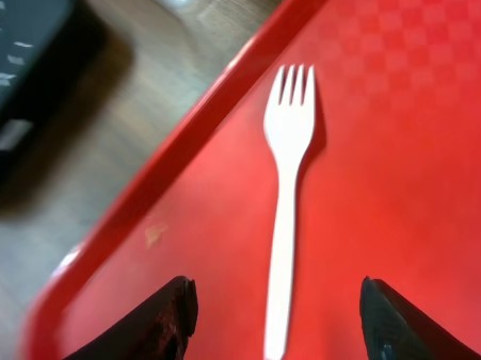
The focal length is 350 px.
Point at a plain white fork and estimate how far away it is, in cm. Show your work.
Pixel: (287, 190)
Opposite edges: (290, 65), (290, 310)
Size in pixels = 310 - 65 = 245 px
Actual size ≈ 14.2 cm
Depth = focal length * actual size / size in pixels = 350 * 14.2 / 245 = 20.3 cm
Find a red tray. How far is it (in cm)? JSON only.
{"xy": [452, 103], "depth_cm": 19.7}
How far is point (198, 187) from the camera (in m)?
0.211
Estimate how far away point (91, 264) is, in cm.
20.7
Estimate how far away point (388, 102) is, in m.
0.202
